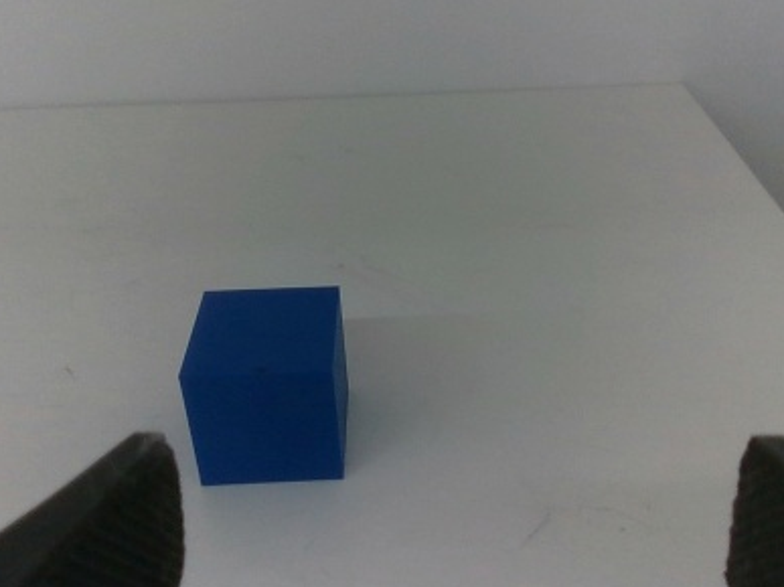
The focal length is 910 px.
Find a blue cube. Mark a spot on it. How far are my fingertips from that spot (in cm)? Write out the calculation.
Where the fingertips would meet: pixel (454, 502), depth ≈ 11.9 cm
Blue cube: pixel (262, 389), depth ≈ 29.8 cm
Ahead = object depth - fingertip depth = 29.8 - 11.9 = 17.9 cm
Right of the fingertips ≈ -5.1 cm
Down from the fingertips ≈ 1.2 cm
Distance = √(ahead² + right² + down²) = √(17.9² + (-5.1)² + 1.2²) = 18.7 cm
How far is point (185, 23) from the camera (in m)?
0.606
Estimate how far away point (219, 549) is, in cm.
29.9
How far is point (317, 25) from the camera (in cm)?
60.9
